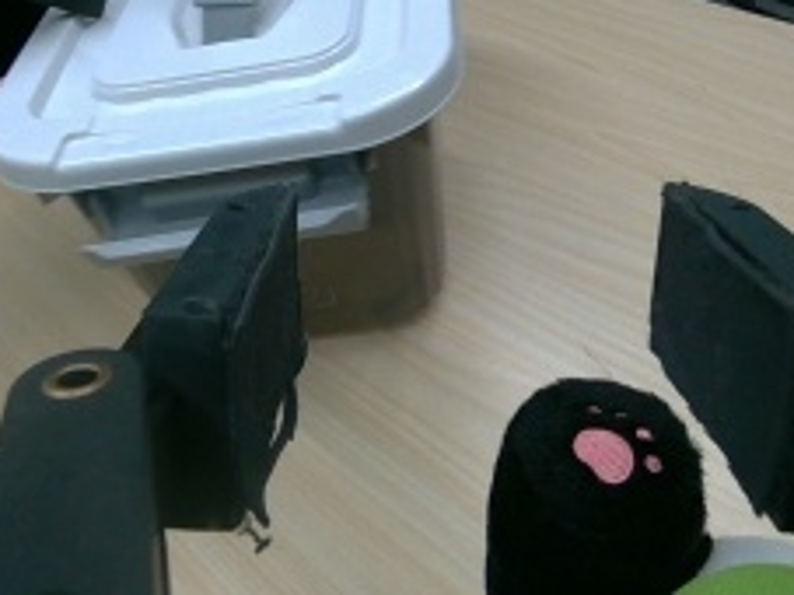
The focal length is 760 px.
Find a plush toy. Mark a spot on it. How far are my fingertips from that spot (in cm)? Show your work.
Where the fingertips would meet: at (471, 232), depth: about 11.2 cm
Plush toy: at (596, 491), depth: about 16.2 cm
Forward = object depth - fingertip depth = 16.2 - 11.2 = 5.0 cm
Right of the fingertips: about 3.1 cm
Down from the fingertips: about 5.9 cm
Distance = sqrt(forward^2 + right^2 + down^2) = sqrt(5.0^2 + 3.1^2 + 5.9^2) = 8.3 cm
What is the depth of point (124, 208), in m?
0.274
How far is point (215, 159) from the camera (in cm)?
24.7
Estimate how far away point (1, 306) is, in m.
0.375
